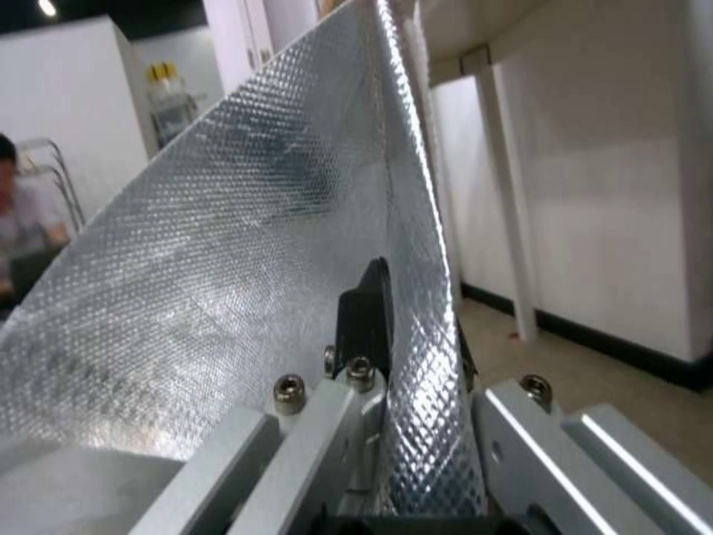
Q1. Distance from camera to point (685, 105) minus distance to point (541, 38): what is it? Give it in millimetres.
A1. Around -228 mm

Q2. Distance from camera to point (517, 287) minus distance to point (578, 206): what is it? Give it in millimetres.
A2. Around 187 mm

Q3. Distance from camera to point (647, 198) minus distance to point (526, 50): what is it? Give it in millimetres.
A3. Around -131 mm

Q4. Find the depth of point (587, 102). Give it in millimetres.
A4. Around 807 mm

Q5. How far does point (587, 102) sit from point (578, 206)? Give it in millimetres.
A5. Around 190 mm

